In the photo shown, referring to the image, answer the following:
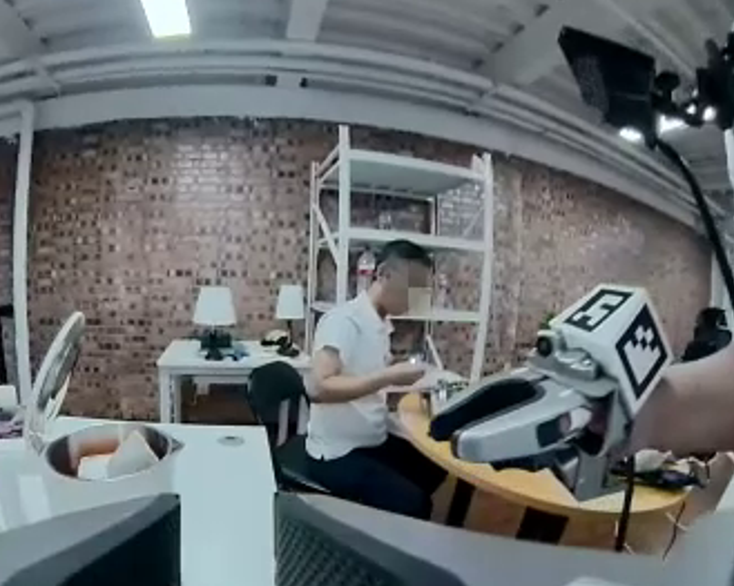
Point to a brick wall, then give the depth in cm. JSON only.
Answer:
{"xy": [123, 252], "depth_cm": 197.1}

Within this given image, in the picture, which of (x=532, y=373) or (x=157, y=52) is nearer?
(x=532, y=373)

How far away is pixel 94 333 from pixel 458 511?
99.44 inches

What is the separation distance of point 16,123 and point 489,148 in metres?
4.019

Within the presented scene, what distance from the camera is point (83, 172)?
184.2 centimetres

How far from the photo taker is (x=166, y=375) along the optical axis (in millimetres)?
1388

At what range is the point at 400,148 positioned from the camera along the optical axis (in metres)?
2.773

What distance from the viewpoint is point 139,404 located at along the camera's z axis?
2013mm

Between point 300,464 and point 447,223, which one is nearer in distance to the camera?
point 300,464

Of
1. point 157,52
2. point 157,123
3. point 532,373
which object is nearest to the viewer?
point 532,373

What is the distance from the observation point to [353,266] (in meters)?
2.356

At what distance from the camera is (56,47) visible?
1.574 metres

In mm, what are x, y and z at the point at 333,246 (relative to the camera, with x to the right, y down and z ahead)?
(-188, -277, 2011)

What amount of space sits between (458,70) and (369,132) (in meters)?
0.803

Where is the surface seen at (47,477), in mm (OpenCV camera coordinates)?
(-271, 169, 179)

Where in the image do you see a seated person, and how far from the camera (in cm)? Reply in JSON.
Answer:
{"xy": [358, 370], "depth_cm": 122.5}

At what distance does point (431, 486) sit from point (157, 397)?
1.964 m

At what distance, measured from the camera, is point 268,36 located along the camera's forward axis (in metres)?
2.259

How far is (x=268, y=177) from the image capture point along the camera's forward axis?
238.1 cm
